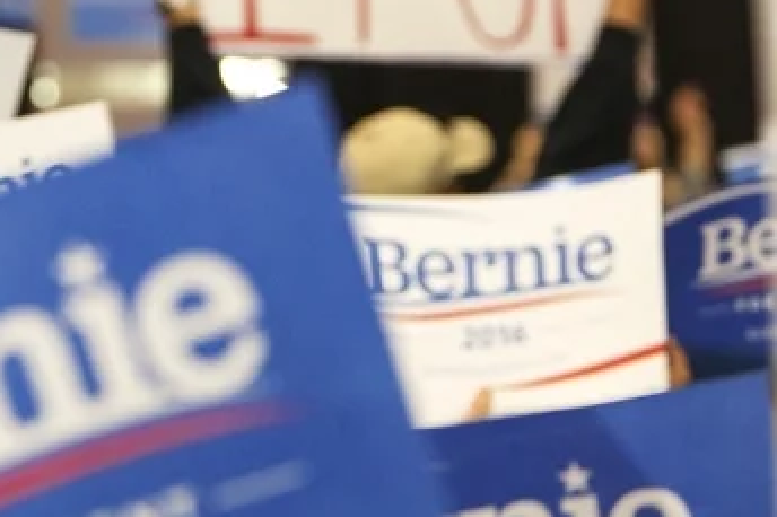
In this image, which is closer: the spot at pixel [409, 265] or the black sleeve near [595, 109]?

The spot at pixel [409, 265], by the look of it.

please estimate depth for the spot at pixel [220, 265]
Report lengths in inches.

It's 92.0 inches away.

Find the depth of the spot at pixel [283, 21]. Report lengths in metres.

That's 4.370 metres.

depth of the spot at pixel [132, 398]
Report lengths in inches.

91.6 inches.

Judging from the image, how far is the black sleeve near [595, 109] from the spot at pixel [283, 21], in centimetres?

~54.2 centimetres

